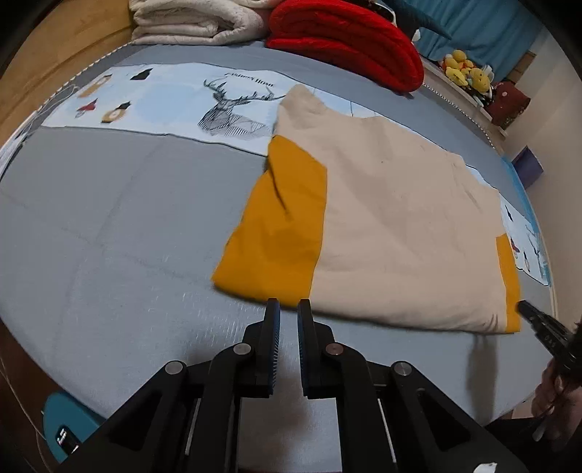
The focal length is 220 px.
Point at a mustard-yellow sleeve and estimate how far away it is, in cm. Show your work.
Location: (279, 233)
Endpoints: (244, 210), (321, 244)
Span in pixels = √((321 − 244)² + (244 − 210)²) = 84 px
True span ≈ 9.1 cm
Distance from the camera = focal length × true span ÷ span in pixels = 220 × 9.1 ÷ 84 = 23.8 cm
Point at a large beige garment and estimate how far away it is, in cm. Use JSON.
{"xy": [400, 226], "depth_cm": 28.5}
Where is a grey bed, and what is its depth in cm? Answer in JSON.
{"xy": [109, 236], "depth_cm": 19.9}
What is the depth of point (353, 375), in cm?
6.2
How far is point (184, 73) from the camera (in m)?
0.368
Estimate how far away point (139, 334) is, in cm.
17.1
